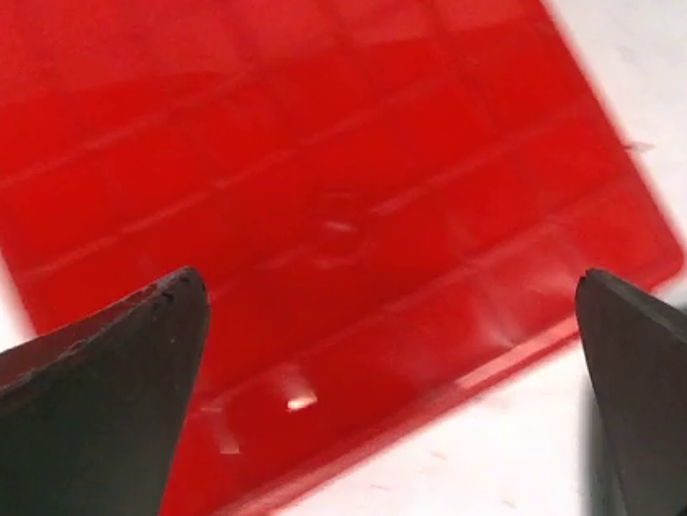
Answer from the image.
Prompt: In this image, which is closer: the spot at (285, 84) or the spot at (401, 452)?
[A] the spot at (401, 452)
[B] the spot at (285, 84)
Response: [B] the spot at (285, 84)

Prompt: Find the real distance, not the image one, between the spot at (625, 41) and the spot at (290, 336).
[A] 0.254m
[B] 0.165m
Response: [A] 0.254m

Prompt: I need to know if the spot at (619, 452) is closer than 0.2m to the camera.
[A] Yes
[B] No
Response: [A] Yes

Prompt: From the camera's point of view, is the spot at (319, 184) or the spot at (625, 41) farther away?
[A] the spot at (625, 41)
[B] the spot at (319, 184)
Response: [A] the spot at (625, 41)

